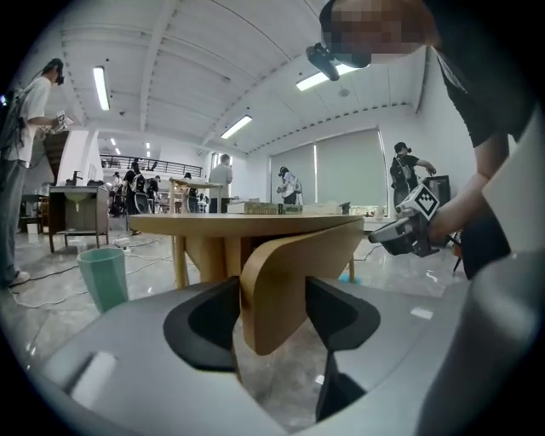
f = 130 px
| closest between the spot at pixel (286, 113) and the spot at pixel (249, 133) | spot at pixel (286, 113) |
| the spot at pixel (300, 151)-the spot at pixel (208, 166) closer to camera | spot at pixel (300, 151) |
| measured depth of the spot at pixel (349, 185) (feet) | 9.4 |
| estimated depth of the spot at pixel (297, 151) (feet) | 12.6 |
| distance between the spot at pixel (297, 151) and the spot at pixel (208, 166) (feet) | 16.2 |
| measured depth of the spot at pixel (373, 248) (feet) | 4.8 |
